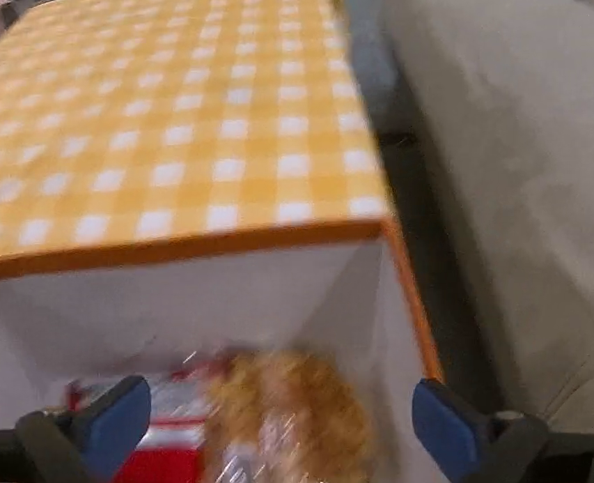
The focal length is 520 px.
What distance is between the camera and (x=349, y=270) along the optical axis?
0.251 metres

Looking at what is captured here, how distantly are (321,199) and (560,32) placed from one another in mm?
513

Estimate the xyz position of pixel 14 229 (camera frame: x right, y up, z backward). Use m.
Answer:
(-0.249, 0.012, -0.414)

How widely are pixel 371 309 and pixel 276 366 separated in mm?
59

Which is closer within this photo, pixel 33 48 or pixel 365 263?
pixel 365 263

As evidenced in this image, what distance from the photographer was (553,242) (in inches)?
17.64

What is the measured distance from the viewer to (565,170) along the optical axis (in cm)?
46.8

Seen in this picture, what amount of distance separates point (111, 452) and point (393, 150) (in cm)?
114.2

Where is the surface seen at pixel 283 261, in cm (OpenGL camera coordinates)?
(-0.6, -0.9, -24.4)

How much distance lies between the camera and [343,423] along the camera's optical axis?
24.5 cm

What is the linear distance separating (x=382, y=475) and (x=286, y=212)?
0.224 meters

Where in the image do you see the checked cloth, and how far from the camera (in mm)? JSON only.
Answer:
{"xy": [152, 106], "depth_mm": 535}

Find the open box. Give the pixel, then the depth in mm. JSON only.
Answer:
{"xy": [166, 253], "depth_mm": 234}

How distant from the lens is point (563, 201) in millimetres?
455

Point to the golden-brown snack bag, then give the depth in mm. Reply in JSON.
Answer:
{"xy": [292, 420], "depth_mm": 238}

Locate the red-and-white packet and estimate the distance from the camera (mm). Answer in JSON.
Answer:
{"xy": [166, 455], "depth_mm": 239}

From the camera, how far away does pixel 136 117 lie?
52.2cm

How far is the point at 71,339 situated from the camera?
27.1 centimetres

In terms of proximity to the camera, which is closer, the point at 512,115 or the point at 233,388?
the point at 233,388

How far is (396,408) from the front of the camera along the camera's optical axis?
0.238 metres

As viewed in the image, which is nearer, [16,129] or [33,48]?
[16,129]
